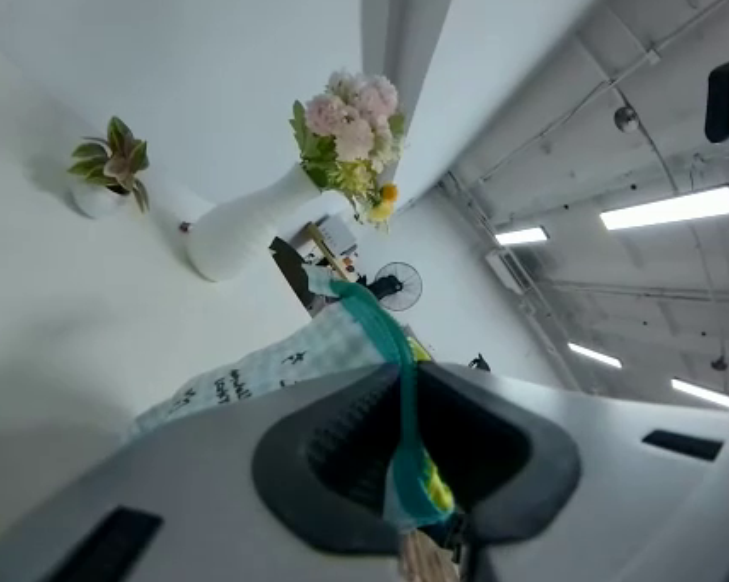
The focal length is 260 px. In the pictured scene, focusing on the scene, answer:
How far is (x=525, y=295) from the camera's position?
470.4cm

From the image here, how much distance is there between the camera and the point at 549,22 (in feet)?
1.972

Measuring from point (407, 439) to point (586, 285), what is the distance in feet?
15.830

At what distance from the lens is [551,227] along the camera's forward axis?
3.191 meters

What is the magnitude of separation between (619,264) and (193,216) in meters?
4.150

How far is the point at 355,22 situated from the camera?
460mm

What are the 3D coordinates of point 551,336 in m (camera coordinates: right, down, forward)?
(3.996, 1.151, 4.800)

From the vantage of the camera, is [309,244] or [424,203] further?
[424,203]

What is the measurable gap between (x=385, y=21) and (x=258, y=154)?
1.998 ft

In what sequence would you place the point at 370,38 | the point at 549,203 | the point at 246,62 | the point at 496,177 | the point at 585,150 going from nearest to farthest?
the point at 246,62
the point at 370,38
the point at 585,150
the point at 549,203
the point at 496,177

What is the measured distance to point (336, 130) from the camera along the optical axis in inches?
8.31

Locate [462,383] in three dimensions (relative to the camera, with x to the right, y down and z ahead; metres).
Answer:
(0.033, 0.034, 0.087)

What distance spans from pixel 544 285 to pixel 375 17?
206.11 inches

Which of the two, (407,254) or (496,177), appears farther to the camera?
(407,254)

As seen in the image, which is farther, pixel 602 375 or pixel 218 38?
pixel 602 375

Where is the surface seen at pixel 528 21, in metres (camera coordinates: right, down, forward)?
(0.633, -1.074, 0.544)

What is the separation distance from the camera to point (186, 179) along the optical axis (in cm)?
68.0

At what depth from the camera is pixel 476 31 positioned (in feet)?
1.657

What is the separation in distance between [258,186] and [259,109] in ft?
1.432

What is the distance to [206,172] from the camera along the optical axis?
0.722 metres

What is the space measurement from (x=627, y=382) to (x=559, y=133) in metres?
4.815

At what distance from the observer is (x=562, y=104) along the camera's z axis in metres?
1.475

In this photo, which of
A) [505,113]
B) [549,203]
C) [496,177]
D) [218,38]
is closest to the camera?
[218,38]
